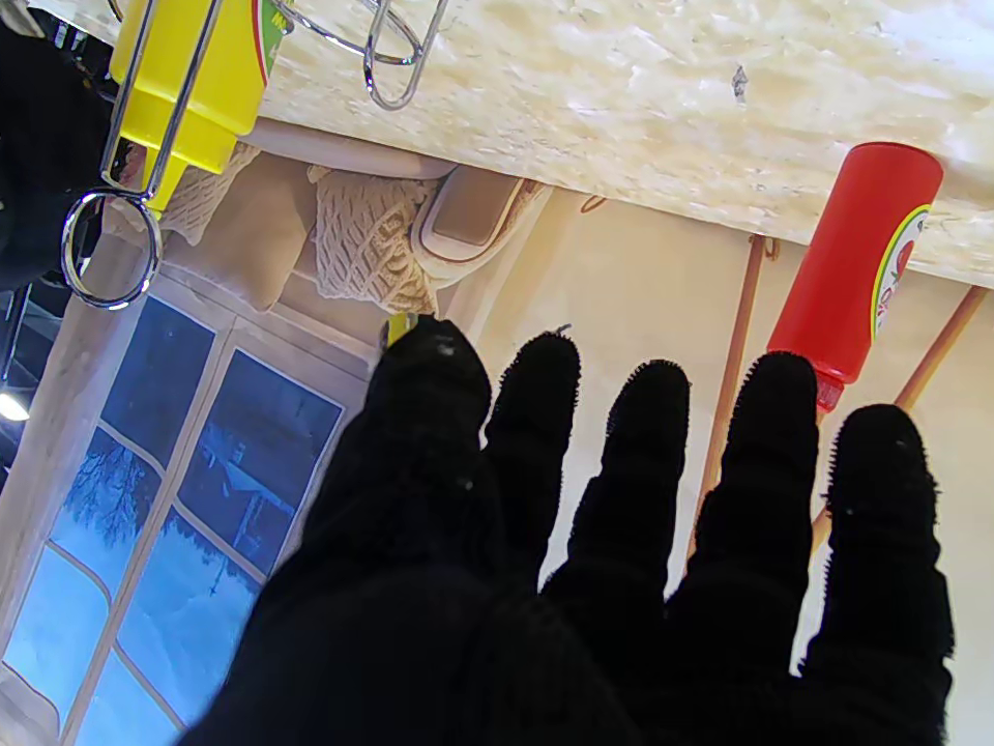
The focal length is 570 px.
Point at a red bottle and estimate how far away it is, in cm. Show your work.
Position in the image: (855, 253)
Endpoints: (805, 254), (893, 291)
Span in the image = √((893 - 805)² + (291 - 254)²) = 95 px
True span ≈ 4.5 cm
Distance = focal length · true span / span in the image = 570 · 4.5 / 95 = 27.0 cm
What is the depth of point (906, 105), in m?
0.24
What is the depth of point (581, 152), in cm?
44.7
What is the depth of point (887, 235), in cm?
27.2
